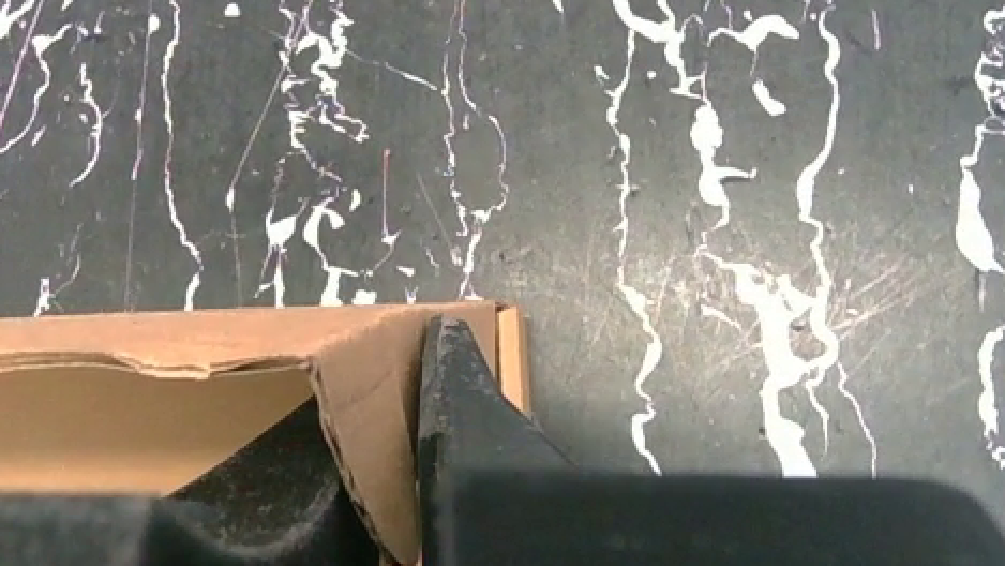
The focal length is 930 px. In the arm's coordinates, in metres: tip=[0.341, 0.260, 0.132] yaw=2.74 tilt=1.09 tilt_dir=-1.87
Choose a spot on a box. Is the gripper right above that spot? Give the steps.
Box: at (58, 404)
Spot straight below the gripper: (511, 377)
Error right in the image ≈ -0.113 m
Error up in the image ≈ -0.007 m
Image right, in the arm's axes = (cos(yaw), sin(yaw)) = (cos(2.74), sin(2.74)) = (-0.920, 0.391)
Image up, in the arm's axes = (-sin(yaw), cos(yaw)) = (-0.391, -0.920)
Move = error right · image right + error up · image up = -0.113 · (-0.920, 0.391) + (-0.007) · (-0.391, -0.920) = (0.107, -0.038) m
Goal = tip + move = (0.341, 0.260) + (0.107, -0.038) = (0.448, 0.222) m
Length of the move = √(0.107² + (-0.038)²) = 0.114 m
Lined up (within 0.02 m)? 0.114 ≥ 0.02, so no
